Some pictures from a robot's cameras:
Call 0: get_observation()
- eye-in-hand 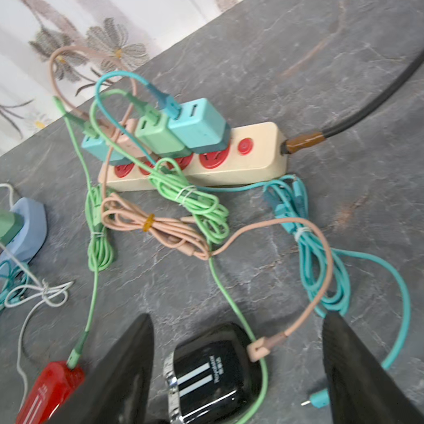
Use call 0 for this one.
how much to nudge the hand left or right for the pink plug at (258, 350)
Relative to the jaws, the side-to-side position of the pink plug at (258, 350) is 0.7 inches to the right.
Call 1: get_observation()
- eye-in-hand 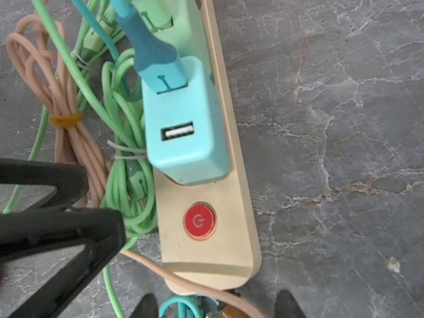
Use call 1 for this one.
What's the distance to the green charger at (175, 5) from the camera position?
From the lens, the green charger at (175, 5) is about 5.2 inches away.
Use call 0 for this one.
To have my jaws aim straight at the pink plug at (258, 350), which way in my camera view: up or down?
For pointing at the pink plug at (258, 350), the required shift in the wrist image is down.
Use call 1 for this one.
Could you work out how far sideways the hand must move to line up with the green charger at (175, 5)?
Laterally, the green charger at (175, 5) lies away from the gripper tips by 0.7 inches to the left.
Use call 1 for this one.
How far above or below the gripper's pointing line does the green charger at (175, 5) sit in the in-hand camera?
The end-effector-frame vertical offset from the gripper line to the green charger at (175, 5) comes out to 3.2 inches up.
